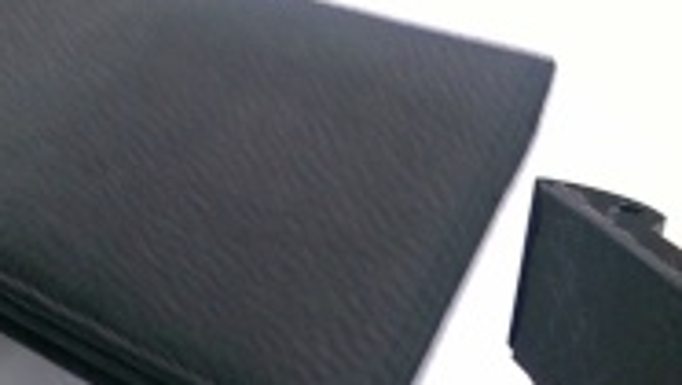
lens-to-pixel (56, 20) distance (centimetres)	17.1
pixel (515, 86) camera depth (centimetres)	16.6
front-most of pixel (449, 243), pixel (672, 159)	pixel (449, 243)
pixel (449, 243) / pixel (144, 243) distance (centimetres)	5.0
estimated depth of pixel (144, 243) (centimetres)	13.2
camera depth of pixel (155, 229) (centimetres)	13.4
pixel (192, 313) z-depth (centimetres)	12.3
